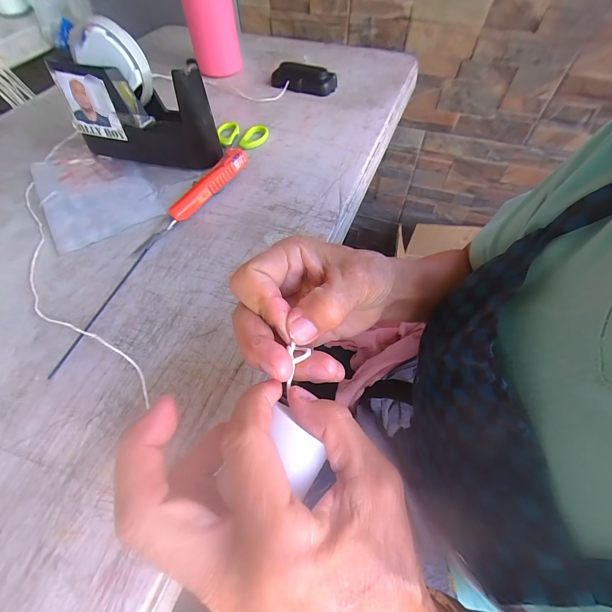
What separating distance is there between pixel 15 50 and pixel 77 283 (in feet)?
2.754

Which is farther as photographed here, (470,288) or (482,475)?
(470,288)

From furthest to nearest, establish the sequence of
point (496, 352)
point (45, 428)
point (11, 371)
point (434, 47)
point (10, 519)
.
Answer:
1. point (434, 47)
2. point (11, 371)
3. point (45, 428)
4. point (10, 519)
5. point (496, 352)

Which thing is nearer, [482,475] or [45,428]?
[482,475]

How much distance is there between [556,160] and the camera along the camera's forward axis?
72.3 centimetres

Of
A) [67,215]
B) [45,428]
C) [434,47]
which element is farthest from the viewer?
[434,47]

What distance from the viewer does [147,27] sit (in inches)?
32.40

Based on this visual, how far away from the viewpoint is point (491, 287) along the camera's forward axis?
21.5 centimetres

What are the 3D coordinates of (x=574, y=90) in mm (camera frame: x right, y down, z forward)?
(532, -425, 606)

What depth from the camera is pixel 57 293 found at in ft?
0.955

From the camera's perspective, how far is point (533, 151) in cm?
70.8

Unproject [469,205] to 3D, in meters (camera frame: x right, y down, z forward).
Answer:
(0.462, -0.283, 0.867)

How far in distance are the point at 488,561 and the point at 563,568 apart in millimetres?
42

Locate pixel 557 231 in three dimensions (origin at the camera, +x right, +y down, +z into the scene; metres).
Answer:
(0.154, -0.045, 0.187)

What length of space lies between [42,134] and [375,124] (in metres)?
0.494

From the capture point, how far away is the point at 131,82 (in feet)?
1.126

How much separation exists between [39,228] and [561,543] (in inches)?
19.54

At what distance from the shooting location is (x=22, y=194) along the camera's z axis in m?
0.375

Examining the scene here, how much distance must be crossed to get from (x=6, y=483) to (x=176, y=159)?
0.357 m

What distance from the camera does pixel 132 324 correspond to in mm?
270

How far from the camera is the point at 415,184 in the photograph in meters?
0.872

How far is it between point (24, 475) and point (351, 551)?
0.232 metres

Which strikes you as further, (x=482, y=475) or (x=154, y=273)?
(x=154, y=273)
